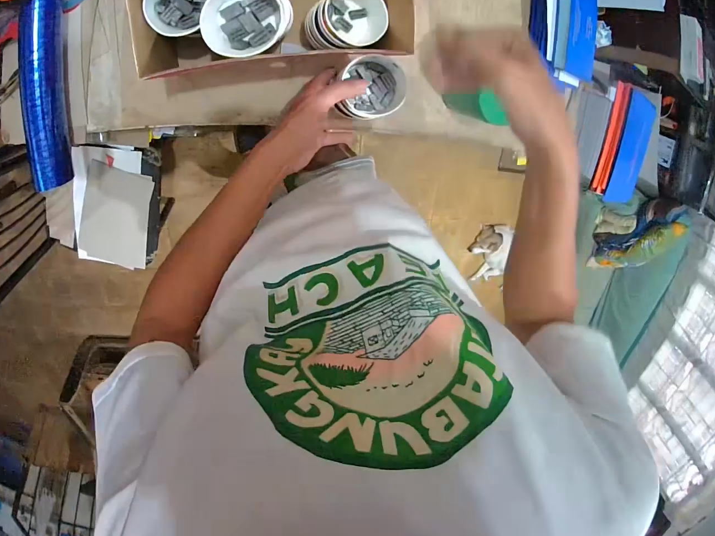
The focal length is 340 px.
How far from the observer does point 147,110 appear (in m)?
0.415

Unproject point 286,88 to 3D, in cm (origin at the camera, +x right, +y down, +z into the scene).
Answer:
(-10.9, -28.5, 48.2)

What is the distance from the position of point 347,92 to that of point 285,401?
1.018 feet

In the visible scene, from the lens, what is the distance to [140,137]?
2.143 feet

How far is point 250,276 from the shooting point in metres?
0.325

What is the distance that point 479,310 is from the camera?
0.298 metres

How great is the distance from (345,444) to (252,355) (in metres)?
0.106

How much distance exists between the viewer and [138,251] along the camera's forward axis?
34.22 inches

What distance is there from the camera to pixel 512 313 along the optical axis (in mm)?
391

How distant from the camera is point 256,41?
0.288 meters

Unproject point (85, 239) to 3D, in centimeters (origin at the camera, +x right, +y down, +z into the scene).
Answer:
(-80.4, -6.5, 77.6)

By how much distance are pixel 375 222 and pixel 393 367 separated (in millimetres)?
145

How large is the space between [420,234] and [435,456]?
0.212 m

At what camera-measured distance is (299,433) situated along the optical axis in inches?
7.57

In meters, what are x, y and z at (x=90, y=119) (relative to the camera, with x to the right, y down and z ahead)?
(-0.432, -0.236, 0.390)

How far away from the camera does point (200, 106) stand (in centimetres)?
44.6
